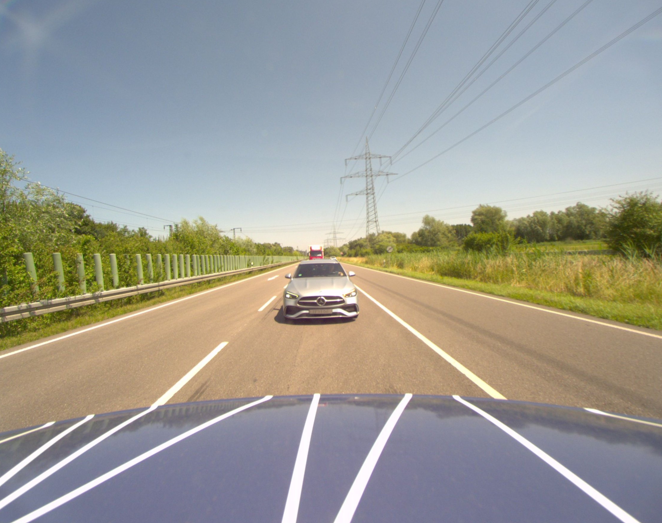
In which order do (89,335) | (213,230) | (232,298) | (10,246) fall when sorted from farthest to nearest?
(213,230)
(232,298)
(89,335)
(10,246)

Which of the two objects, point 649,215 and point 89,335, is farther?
point 649,215

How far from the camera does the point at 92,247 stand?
12.3 m

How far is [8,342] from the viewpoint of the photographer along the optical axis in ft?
18.4

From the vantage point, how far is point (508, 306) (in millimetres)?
8254

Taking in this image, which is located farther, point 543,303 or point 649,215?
point 649,215

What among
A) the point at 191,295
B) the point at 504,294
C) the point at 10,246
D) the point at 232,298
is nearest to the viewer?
the point at 10,246

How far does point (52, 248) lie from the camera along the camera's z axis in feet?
33.0

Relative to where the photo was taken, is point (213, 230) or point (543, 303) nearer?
point (543, 303)

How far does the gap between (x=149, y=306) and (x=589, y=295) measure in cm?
1454

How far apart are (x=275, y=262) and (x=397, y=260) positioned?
66.6 ft

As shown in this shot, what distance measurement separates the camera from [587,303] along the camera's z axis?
8.24 m

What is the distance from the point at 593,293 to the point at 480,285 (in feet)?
13.6

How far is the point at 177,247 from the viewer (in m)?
17.8

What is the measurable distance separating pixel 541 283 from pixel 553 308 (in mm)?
3541

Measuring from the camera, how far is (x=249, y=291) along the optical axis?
1354 cm

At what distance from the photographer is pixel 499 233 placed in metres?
26.9

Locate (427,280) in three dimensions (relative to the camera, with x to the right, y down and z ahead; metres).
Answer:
(5.45, 1.08, 15.95)

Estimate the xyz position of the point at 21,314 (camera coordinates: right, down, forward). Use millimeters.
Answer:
(-6908, 1169, 5682)

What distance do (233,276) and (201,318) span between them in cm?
1582

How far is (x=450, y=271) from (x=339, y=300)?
12836 millimetres

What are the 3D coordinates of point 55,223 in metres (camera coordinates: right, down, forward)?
(-11.18, -1.53, 10.36)

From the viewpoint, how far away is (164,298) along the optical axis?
11.4 meters
